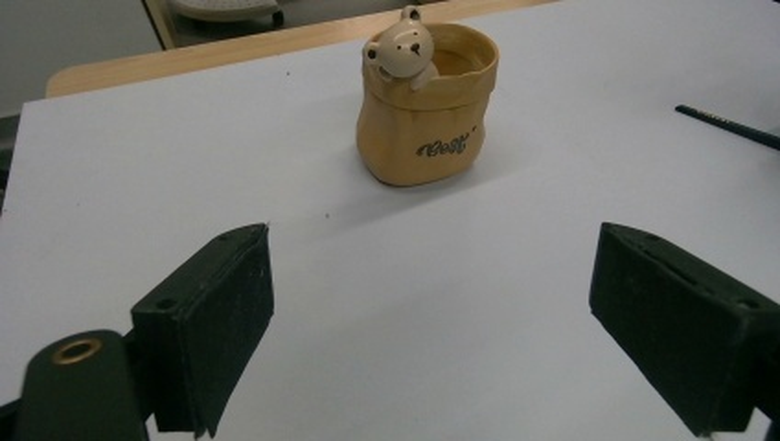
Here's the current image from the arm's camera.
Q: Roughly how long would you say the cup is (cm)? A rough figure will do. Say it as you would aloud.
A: ten centimetres
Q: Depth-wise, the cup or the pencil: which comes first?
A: the cup
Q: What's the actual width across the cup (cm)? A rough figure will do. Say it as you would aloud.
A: seven centimetres
